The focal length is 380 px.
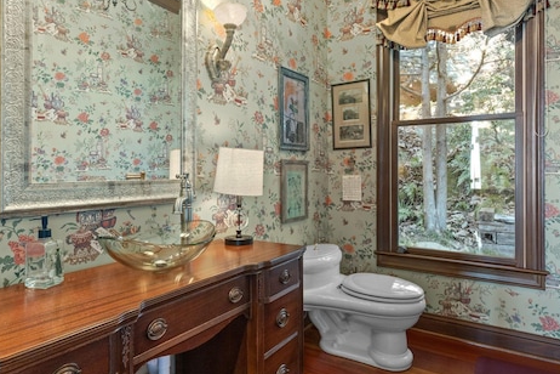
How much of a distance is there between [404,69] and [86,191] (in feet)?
7.76

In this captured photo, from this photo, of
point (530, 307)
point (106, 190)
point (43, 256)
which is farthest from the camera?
point (530, 307)

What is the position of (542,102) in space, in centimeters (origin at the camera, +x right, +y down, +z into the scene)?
(163, -53, 234)

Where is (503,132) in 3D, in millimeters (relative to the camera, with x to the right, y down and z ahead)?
(1477, -360, 2491)

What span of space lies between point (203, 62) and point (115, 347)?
1.38 m

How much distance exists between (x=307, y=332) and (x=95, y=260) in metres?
1.77

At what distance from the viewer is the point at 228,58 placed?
2.06 metres

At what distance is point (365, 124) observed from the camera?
2.91 m

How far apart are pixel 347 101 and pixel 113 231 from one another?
209 cm

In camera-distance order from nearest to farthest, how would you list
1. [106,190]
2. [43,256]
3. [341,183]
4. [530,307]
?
1. [43,256]
2. [106,190]
3. [530,307]
4. [341,183]

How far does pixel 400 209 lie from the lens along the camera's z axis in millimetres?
2852

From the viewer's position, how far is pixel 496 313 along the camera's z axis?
2541 millimetres

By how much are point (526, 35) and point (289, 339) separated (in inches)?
92.3

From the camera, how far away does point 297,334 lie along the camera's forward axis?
5.68 ft

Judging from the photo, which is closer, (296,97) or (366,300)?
(366,300)

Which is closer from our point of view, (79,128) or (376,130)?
(79,128)

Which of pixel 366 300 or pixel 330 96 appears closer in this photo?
pixel 366 300

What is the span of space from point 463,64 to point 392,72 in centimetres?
49

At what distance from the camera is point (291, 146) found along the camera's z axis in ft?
8.52

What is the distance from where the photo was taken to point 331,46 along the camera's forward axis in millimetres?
3062

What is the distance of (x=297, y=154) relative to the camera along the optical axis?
8.84 feet

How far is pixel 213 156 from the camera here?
6.45 feet

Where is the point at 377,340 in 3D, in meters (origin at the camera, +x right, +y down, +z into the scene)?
(0.59, 0.92, 2.31)
